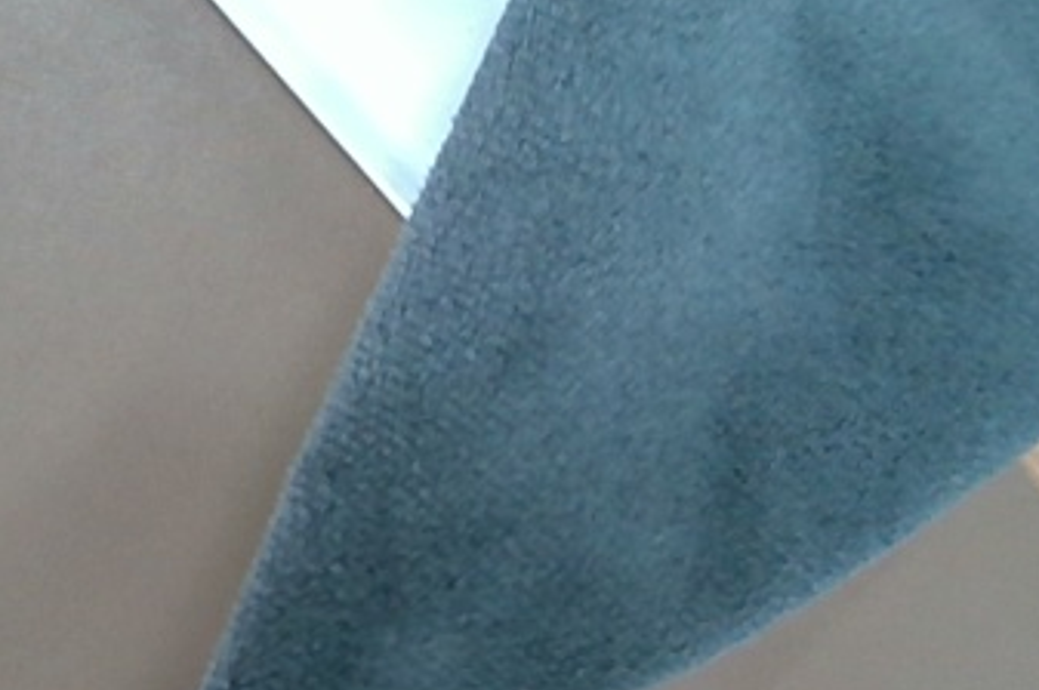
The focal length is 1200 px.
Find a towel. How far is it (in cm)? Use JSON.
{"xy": [864, 127], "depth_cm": 20.1}
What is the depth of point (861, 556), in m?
0.17
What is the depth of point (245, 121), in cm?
28.7
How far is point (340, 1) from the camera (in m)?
0.28
